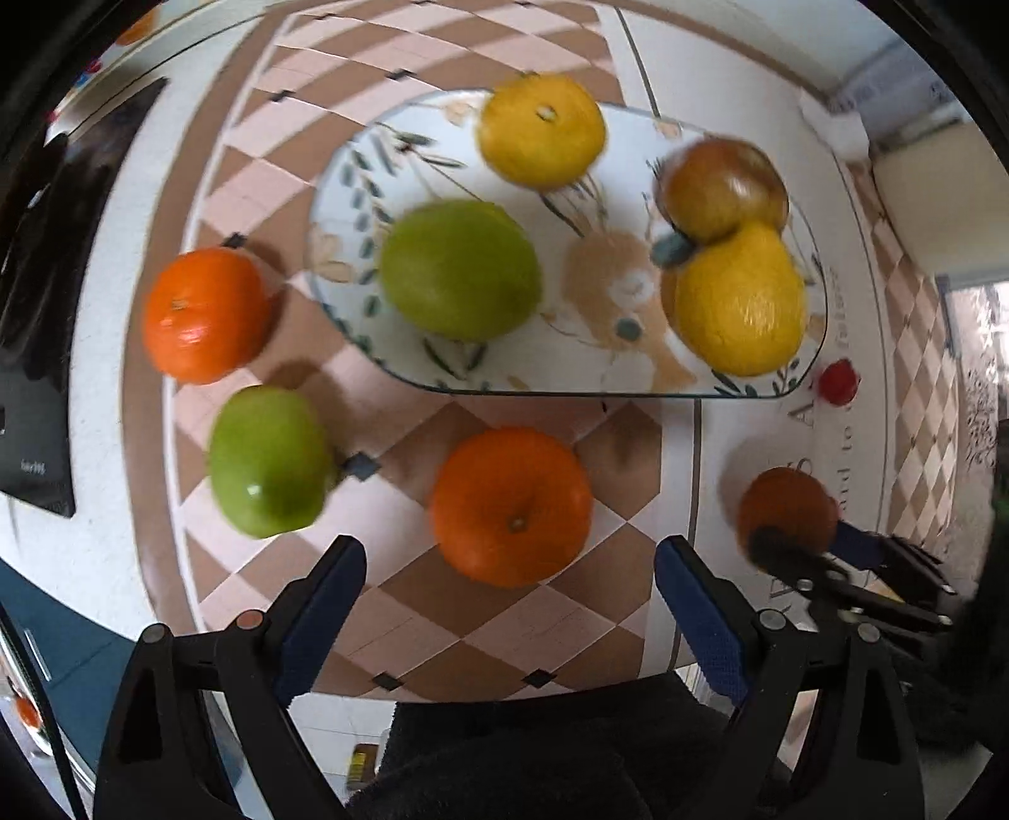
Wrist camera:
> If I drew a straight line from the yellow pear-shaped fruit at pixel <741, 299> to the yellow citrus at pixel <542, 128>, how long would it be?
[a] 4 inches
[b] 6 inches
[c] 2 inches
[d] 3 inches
[a]
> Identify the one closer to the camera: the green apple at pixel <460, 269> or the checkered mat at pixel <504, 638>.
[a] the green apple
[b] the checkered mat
[a]
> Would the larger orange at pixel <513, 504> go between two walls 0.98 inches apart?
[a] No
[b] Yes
[a]
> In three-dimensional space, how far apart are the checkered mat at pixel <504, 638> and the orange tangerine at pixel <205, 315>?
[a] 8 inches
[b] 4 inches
[a]
